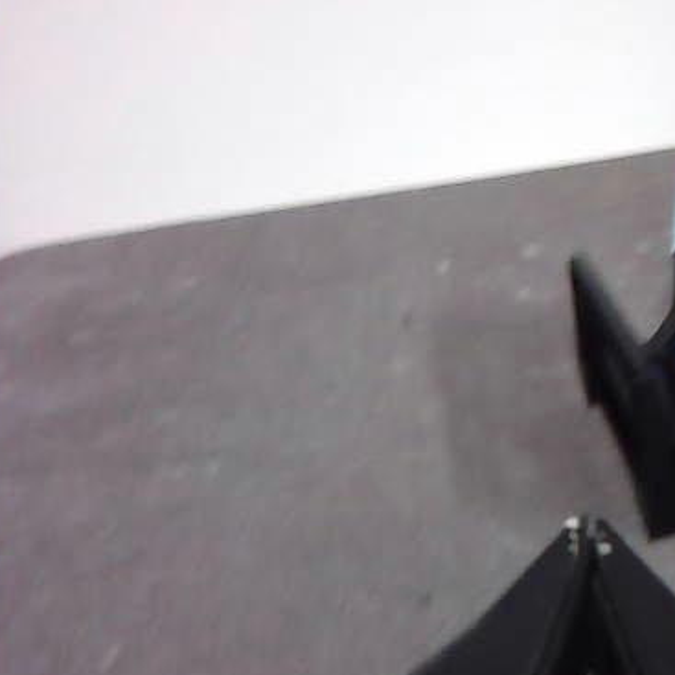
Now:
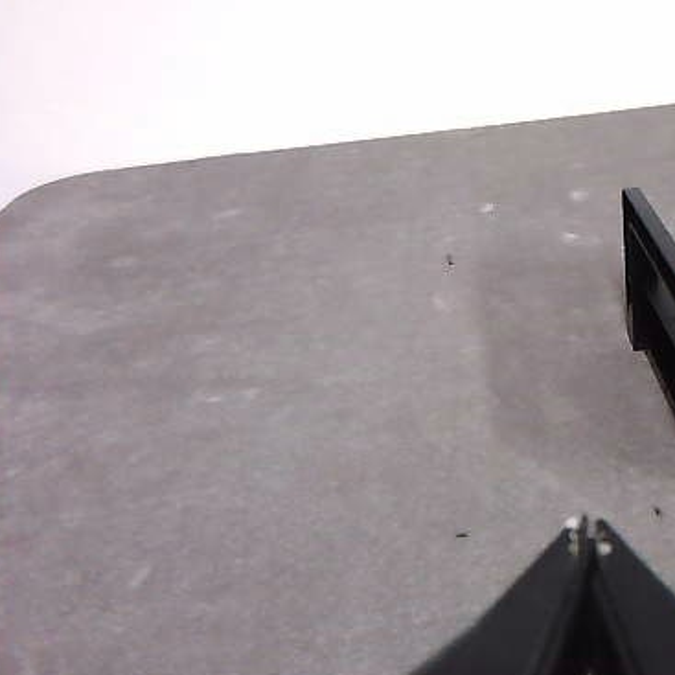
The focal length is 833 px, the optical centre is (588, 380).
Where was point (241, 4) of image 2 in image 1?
[194, 76]
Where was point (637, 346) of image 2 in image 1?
[591, 402]
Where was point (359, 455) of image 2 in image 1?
[324, 523]
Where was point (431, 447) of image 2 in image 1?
[394, 513]
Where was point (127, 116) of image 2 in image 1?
[82, 188]
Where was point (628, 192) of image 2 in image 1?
[575, 257]
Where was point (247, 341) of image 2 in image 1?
[209, 412]
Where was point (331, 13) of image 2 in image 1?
[284, 82]
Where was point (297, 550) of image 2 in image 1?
[264, 624]
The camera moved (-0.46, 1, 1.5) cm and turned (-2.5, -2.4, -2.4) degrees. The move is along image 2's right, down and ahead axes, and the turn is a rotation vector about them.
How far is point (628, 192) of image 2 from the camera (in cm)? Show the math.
Match in image 1: (575, 257)
Lens distortion: small
With the camera's turn undone = (575, 257) rotated by (2.5, 2.4, 2.4) degrees = (616, 220)
Shift in y = 220 - 192 = 28 px
Pixels from centre = 220 - 380 = -160 px
Depth = (focal length * move down - pixels from centre * move ahead) / shift = (833 * 1 - (-160) * 1.5) / 28 = (833 - (-240)) / 28 = 1073 / 28 = 38.3 cm
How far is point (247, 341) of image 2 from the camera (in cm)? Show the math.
Match in image 1: (209, 412)
Lens distortion: small
With the camera's turn undone = (209, 412) rotated by (2.5, 2.4, 2.4) degrees = (250, 361)
Shift in y = 361 - 341 = 20 px
Pixels from centre = 361 - 380 = -19 px
Depth = (focal length * move down - pixels from centre * move ahead) / shift = (833 * 1 - (-19) * 1.5) / 20 = (833 - (-28.5)) / 20 = 861.5 / 20 = 43.1 cm
